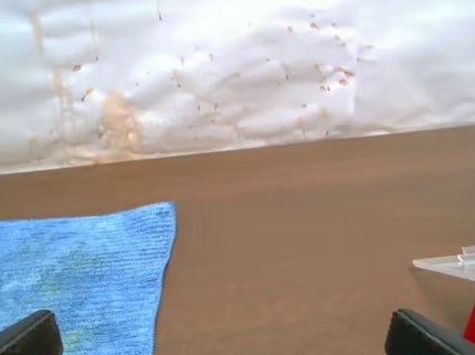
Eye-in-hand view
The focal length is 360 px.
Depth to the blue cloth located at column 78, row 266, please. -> roughly 0.376 metres
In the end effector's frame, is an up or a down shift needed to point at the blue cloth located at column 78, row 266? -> down
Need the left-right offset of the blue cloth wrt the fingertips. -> 0.158 metres left
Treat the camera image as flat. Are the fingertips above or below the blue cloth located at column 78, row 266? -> below
